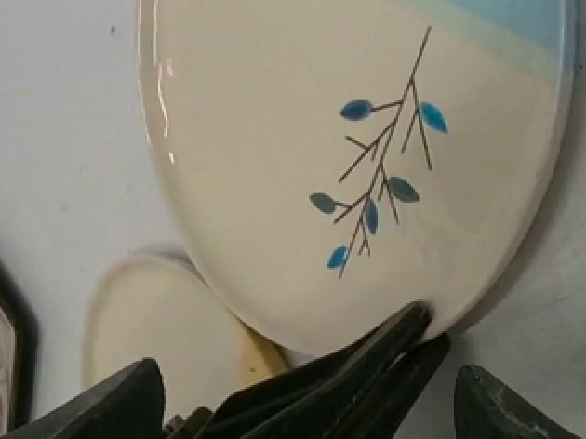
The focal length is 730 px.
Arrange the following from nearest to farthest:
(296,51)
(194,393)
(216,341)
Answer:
(296,51)
(216,341)
(194,393)

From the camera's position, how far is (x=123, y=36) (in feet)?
1.215

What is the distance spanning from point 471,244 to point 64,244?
0.309m

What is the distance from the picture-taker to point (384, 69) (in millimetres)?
243

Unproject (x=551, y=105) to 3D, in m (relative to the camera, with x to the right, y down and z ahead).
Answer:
(0.070, -0.031, 0.198)

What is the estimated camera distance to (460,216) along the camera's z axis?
0.738 feet

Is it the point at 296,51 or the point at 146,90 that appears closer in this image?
the point at 296,51

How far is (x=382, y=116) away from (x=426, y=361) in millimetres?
83

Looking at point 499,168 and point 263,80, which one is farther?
point 263,80

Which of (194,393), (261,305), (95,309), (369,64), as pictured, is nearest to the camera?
(369,64)

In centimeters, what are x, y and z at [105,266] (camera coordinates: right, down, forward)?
(-10.7, 2.8, 42.3)

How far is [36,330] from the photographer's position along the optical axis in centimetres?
52.1

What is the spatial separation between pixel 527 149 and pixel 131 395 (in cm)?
13.2

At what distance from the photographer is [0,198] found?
531 mm

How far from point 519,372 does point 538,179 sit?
6.1 centimetres

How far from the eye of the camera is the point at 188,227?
338 mm

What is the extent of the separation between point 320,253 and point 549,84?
0.362 ft

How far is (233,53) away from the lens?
30.5 centimetres

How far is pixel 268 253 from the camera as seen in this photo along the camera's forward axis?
0.302 m

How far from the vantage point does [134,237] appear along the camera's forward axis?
0.393 metres

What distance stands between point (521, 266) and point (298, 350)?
11.1 centimetres

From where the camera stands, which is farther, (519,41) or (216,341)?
(216,341)

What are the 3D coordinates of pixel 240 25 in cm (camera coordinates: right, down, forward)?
(-2.0, -7.6, 29.8)
